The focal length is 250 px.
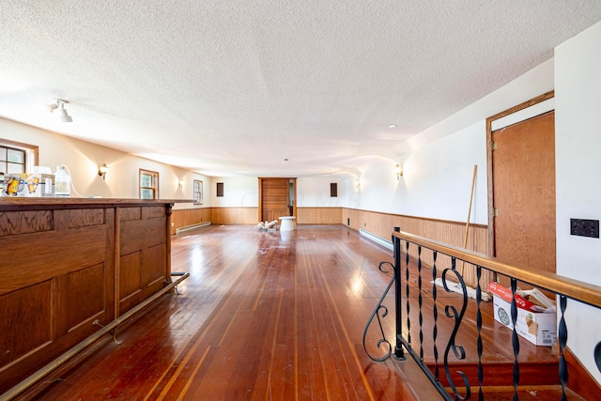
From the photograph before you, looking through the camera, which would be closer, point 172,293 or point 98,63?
point 98,63

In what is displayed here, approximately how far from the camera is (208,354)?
1.96m

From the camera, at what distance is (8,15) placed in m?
1.61

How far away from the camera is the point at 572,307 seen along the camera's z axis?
175cm

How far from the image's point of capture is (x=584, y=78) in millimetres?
1712

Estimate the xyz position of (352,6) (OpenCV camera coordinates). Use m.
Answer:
(0.32, -1.20, 1.54)

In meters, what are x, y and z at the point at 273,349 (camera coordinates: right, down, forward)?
(-0.22, 1.20, 2.01)

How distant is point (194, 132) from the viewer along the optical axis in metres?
4.28

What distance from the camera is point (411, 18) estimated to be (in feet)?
5.35

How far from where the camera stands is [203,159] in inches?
269

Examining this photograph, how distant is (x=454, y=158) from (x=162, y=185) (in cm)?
786

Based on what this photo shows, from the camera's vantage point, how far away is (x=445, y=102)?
298 cm

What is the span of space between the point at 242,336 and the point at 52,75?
3017mm

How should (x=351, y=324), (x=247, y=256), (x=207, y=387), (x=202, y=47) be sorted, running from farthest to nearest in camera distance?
(x=247, y=256) > (x=351, y=324) > (x=202, y=47) > (x=207, y=387)

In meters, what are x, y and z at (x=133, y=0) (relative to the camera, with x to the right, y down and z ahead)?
(-1.00, -1.20, 1.50)

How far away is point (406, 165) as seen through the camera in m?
5.41

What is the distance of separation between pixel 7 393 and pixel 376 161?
687 cm

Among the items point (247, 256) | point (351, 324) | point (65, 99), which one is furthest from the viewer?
point (247, 256)

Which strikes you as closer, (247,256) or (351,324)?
(351,324)

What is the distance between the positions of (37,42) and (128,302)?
7.32 feet

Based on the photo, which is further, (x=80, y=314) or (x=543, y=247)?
(x=543, y=247)

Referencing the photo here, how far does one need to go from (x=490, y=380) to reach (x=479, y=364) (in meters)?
1.20

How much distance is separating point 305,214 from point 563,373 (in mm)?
11082
